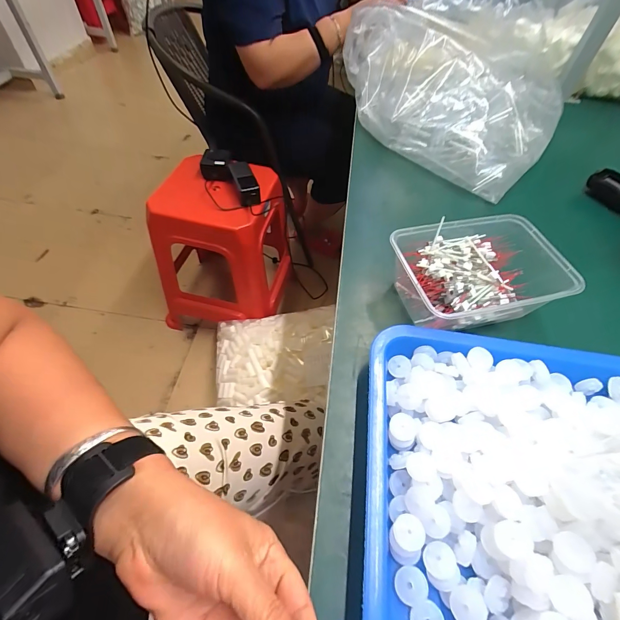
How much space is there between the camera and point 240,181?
2.927 feet

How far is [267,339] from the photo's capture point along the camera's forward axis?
0.928m

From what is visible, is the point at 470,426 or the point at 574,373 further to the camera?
the point at 574,373

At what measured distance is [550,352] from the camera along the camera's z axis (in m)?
0.313

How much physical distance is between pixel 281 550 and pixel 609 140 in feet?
3.206

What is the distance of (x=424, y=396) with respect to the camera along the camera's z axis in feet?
0.921

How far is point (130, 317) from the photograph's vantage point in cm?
121.8

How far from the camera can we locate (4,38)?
6.035 feet

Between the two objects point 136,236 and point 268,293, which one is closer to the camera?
point 268,293

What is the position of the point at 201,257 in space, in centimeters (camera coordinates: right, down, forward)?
(-44.6, -21.4, 137.6)

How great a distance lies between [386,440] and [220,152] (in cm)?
94.3

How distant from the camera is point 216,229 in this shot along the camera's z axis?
844 mm

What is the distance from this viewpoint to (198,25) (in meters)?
1.060

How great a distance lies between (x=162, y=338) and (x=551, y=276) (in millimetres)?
1124

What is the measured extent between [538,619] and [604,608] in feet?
0.140

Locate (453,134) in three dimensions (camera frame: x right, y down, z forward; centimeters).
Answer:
(22.9, -28.0, 53.5)

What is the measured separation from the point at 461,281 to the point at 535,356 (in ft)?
0.314

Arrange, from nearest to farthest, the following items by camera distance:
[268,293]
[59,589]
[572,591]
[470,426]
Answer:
[59,589] → [572,591] → [470,426] → [268,293]

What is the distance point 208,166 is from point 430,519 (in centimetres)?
96.1

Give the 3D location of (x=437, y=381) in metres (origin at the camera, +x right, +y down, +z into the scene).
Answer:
(0.109, 0.061, 0.286)

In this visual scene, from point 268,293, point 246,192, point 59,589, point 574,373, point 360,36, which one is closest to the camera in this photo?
point 59,589

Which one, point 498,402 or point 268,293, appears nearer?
point 498,402

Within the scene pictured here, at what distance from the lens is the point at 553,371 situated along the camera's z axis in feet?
1.022
